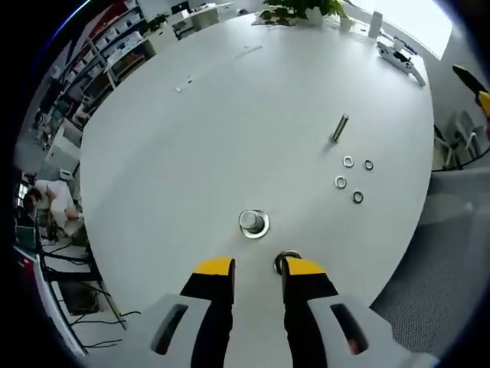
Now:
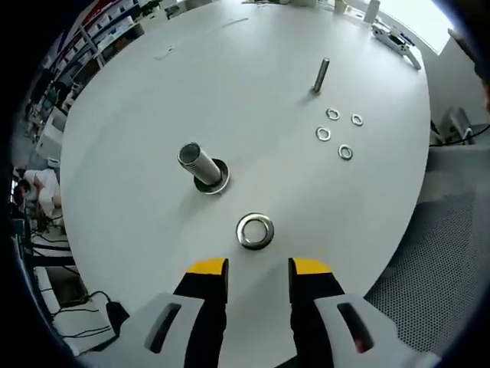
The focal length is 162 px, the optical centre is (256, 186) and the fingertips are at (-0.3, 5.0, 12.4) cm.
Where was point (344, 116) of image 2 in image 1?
[357, 161]
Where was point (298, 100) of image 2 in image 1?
[318, 149]
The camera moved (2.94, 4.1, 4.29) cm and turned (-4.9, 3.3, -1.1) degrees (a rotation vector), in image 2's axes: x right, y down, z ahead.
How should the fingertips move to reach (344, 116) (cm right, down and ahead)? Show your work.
In image 1: (357, 161)
Lens distortion: too large to triangulate
Depth: about 18.5 cm
Right of the camera: about 12.1 cm
Down from the camera: about -9.7 cm
Offset = (right, down, depth) - fingertips = (12.1, -9.7, 18.5) - (-0.3, 5.0, 12.4) = (12.4, -14.7, 6.1) cm
Would closing now pinch that exact spot? no
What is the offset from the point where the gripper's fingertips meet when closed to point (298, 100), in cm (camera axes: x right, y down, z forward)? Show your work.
In image 1: (318, 149)
Lens distortion: too large to triangulate
Depth: about 19.2 cm
Right of the camera: about 5.7 cm
Down from the camera: about -11.7 cm
Offset = (right, down, depth) - fingertips = (5.7, -11.7, 19.2) - (-0.3, 5.0, 12.4) = (6.0, -16.7, 6.8) cm
Would closing now pinch that exact spot? no
